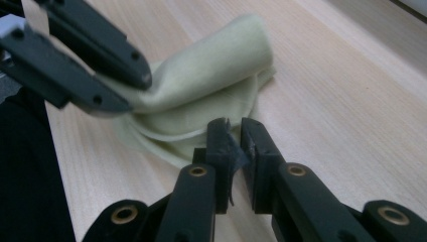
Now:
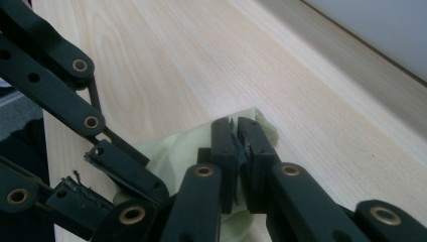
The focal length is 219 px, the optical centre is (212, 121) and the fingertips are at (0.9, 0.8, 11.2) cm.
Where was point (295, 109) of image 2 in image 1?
[292, 48]
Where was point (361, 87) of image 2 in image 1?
[358, 25]
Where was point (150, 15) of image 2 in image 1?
out of view
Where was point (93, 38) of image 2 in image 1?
out of view
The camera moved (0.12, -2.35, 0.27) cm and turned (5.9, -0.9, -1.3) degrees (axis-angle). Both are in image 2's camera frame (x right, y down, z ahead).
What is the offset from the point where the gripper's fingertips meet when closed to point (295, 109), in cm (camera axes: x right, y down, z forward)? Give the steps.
Same point in image 1: (292, 48)
Lens distortion: small
Without the rotation = (292, 48) rotated by (-5.9, 0.9, 1.3) degrees = (295, 74)
Shift in y = 74 − 109 = -35 px
Pixels from centre = 74 − 121 = -47 px
Depth = (focal length × move down − pixels from centre × move ahead) / shift = (219 × (-2.35) − (-47) × 0.27) / (-35) = (-514.65 − (-12.69)) / (-35) = -501.96 / (-35) = 14.3 cm
Right of the camera = (x − centre x) × depth / focal length = (295 − 212) × 14.3 / 219 = 5.4 cm
Down from the camera = (y − centre y) × depth / focal length = (109 − 121) × 14.3 / 219 = -0.8 cm
Offset = (right, down, depth) − fingertips = (5.4, -0.8, 14.3) − (0.9, 0.8, 11.2) = (4.5, -1.6, 3.1) cm
Between the fingers? no
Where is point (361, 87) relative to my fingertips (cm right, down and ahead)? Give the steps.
Same point in image 1: (358, 25)
Lens distortion: small
Without the rotation = (358, 25) rotated by (-5.9, 0.9, 1.3) degrees = (359, 53)
Shift in y = 53 − 87 = -34 px
Pixels from centre = 53 − 121 = -68 px
Depth = (focal length × move down − pixels from centre × move ahead) / shift = (219 × (-2.35) − (-68) × 0.27) / (-34) = (-514.65 − (-18.36)) / (-34) = -496.29 / (-34) = 14.6 cm
Right of the camera = (x − centre x) × depth / focal length = (361 − 212) × 14.6 / 219 = 9.9 cm
Down from the camera = (y − centre y) × depth / focal length = (87 − 121) × 14.6 / 219 = -2.3 cm
Offset = (right, down, depth) − fingertips = (9.9, -2.3, 14.6) − (0.9, 0.8, 11.2) = (9.0, -3.1, 3.4) cm
Between the fingers? no
